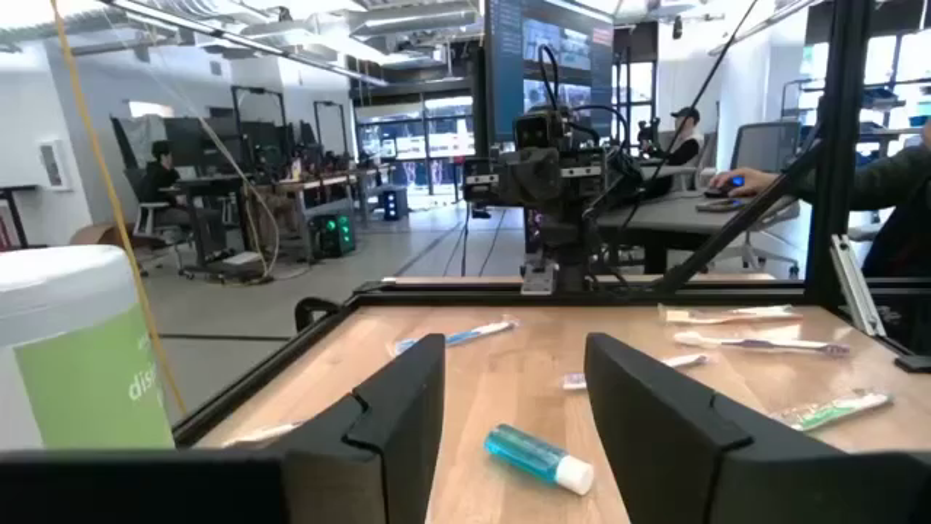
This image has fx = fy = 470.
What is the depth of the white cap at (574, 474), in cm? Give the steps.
Real size ~ 2.7 cm
Edge pixels: (557, 466), (591, 483)
Size in pixels = sqrt((591 - 557)**2 + (483 - 466)**2) = 38 px
Distance = focal length * real size / size in pixels = 470 * 2.7 / 38 = 33.4 cm
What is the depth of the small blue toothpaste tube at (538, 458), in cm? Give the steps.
Real size ~ 9.3 cm
Edge pixels: (487, 435), (591, 483)
Size in pixels = sqrt((591 - 487)**2 + (483 - 435)**2) = 115 px
Distance = focal length * real size / size in pixels = 470 * 9.3 / 115 = 38.0 cm
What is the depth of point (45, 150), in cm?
491.1
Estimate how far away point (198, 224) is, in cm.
445.0
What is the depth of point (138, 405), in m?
0.264
